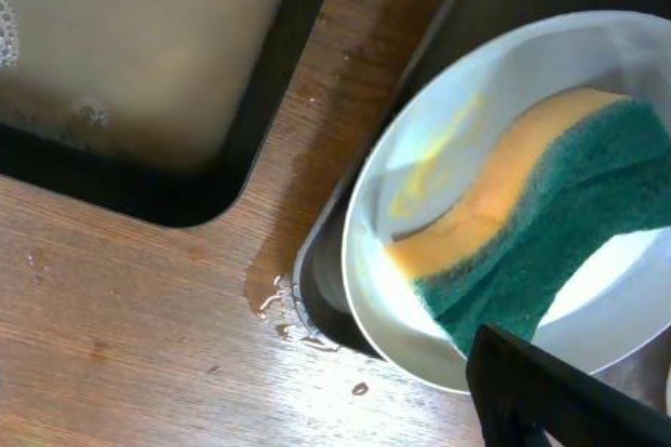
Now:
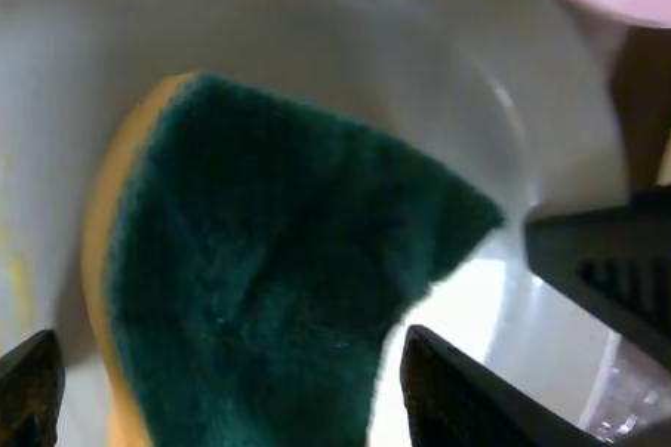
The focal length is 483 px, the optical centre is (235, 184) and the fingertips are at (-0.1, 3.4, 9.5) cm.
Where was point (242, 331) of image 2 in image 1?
[568, 195]
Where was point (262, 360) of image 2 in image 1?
[568, 209]
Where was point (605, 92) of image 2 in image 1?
out of view
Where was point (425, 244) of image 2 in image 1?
[653, 210]
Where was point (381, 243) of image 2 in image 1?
[648, 194]
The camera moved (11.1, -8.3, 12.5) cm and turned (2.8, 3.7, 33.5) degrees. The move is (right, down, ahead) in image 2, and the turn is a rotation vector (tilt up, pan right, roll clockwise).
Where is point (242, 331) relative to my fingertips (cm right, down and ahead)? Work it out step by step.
Same point in image 1: (568, 195)
Lens distortion: small
Corrected for the turn = (568, 195) rotated by (-2.8, -3.7, -33.5) degrees = (484, 48)
Shift in y = 48 - 331 = -283 px
Pixels from centre = 48 - 184 = -136 px
Depth = (focal length * move down - pixels from centre * move ahead) / shift = (483 * (-8.3) - (-136) * 12.5) / (-283) = (-4008.9 - (-1700)) / (-283) = -2308.9 / (-283) = 8.2 cm
Right of the camera = (x - centre x) * depth / focal length = (242 - 235) * 8.2 / 483 = 0.1 cm
Down from the camera = (y - centre y) * depth / focal length = (331 - 184) * 8.2 / 483 = 2.5 cm
From the fingertips = (right, down, depth) - fingertips = (0.1, 2.5, 8.2) - (-0.1, 3.4, 9.5) = (0.2, -0.9, -1.3) cm
Between the fingers? maybe
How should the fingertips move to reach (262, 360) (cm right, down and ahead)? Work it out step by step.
Same point in image 1: (568, 209)
Lens distortion: small
Corrected for the turn = (568, 209) rotated by (-2.8, -3.7, -33.5) degrees = (491, 59)
Shift in y = 59 - 360 = -301 px
Pixels from centre = 59 - 184 = -125 px
Depth = (focal length * move down - pixels from centre * move ahead) / shift = (483 * (-8.3) - (-125) * 12.5) / (-301) = (-4008.9 - (-1562.5)) / (-301) = -2446.4 / (-301) = 8.1 cm
Right of the camera = (x - centre x) * depth / focal length = (262 - 235) * 8.1 / 483 = 0.5 cm
Down from the camera = (y - centre y) * depth / focal length = (360 - 184) * 8.1 / 483 = 3.0 cm
From the fingertips = (right, down, depth) - fingertips = (0.5, 3.0, 8.1) - (-0.1, 3.4, 9.5) = (0.6, -0.4, -1.4) cm
Between the fingers? yes
